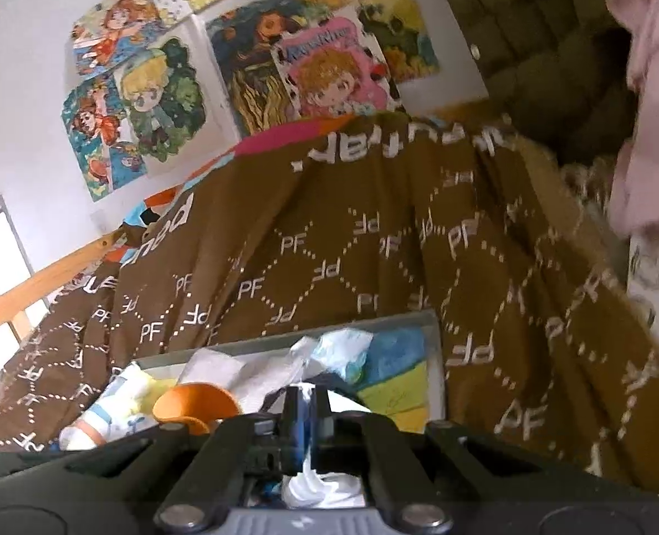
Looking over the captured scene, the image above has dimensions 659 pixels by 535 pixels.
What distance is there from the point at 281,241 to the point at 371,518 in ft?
1.55

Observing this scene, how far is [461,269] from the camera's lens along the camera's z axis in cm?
32.3

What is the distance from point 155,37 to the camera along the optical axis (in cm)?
94.2

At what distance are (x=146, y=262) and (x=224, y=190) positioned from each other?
16.8 cm

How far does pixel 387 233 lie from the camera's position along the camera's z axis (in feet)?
1.48

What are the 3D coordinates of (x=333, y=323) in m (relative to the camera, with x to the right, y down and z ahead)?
(0.005, 0.056, 0.412)

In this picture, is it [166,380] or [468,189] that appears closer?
[468,189]

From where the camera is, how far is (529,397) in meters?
0.22

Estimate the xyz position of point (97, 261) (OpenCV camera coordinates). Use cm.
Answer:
(-52.6, -2.1, 83.3)

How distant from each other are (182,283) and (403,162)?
1.074ft

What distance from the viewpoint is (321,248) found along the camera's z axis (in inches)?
19.11

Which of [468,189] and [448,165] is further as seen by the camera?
[448,165]

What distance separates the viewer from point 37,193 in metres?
1.19

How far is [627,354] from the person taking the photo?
18.5 cm

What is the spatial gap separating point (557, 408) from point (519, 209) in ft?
0.87

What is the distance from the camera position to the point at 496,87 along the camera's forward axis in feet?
1.96

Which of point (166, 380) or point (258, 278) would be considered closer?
point (166, 380)

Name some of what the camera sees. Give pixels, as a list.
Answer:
- orange band (197, 400)
- box (435, 356)
- white cloth (318, 489)
